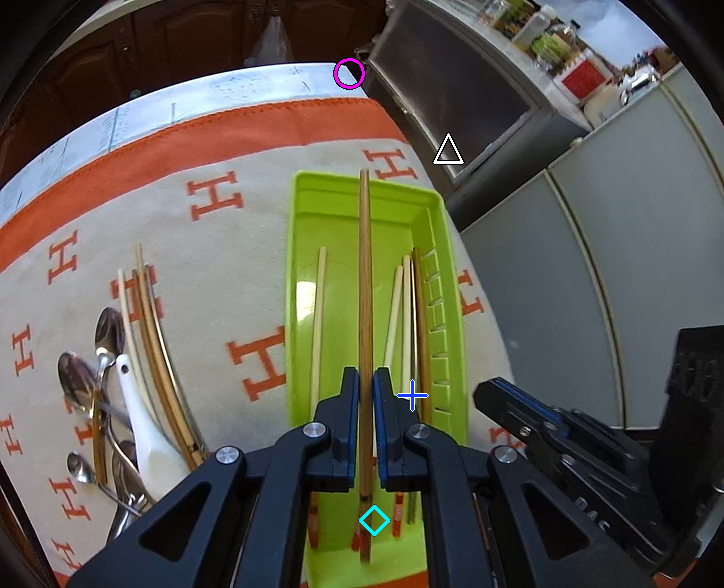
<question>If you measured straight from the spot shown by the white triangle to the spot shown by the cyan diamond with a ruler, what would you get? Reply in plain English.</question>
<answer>I get 70.0cm.</answer>
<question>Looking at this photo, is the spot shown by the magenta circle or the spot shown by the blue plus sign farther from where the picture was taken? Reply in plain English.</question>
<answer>The spot shown by the magenta circle is deeper.</answer>
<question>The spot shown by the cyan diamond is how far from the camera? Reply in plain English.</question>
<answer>The camera is 17.2cm from the spot shown by the cyan diamond.</answer>
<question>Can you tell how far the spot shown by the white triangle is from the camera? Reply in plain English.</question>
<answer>I'd estimate 56.3cm.</answer>
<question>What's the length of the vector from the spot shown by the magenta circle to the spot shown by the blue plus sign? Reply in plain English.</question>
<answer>Roughly 41.0cm.</answer>
